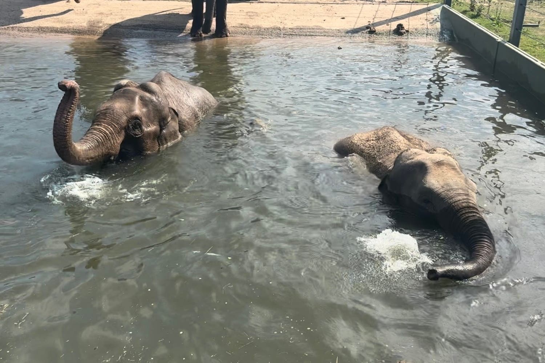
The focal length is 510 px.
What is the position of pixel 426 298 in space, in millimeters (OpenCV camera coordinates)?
(1683, 1280, 5574)

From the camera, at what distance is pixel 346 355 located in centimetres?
481

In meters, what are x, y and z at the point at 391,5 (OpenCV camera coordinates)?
(6.01, -8.87, 25.62)

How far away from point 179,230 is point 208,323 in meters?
1.95

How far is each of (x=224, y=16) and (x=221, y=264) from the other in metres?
17.5

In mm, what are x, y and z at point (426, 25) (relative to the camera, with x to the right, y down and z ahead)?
(6827, -6940, 22562)

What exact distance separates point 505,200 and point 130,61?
518 inches

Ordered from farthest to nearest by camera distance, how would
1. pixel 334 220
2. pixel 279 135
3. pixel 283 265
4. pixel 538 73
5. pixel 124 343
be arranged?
pixel 538 73
pixel 279 135
pixel 334 220
pixel 283 265
pixel 124 343

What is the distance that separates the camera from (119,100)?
29.6ft

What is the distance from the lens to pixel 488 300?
554 cm

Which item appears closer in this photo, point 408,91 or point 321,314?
point 321,314

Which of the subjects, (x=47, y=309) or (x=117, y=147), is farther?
(x=117, y=147)

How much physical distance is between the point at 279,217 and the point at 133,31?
17.6 metres

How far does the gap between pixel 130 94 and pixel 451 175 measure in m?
5.68

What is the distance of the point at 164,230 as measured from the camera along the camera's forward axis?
681 cm

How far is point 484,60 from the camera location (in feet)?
57.8

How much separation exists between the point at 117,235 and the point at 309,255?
252 cm

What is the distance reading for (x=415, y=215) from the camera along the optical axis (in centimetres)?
718

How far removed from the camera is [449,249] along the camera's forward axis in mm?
6406

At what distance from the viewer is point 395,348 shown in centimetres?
489

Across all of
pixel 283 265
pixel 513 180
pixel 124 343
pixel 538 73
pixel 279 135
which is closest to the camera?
pixel 124 343

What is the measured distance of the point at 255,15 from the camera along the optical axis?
24047 mm

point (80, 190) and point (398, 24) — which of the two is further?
point (398, 24)
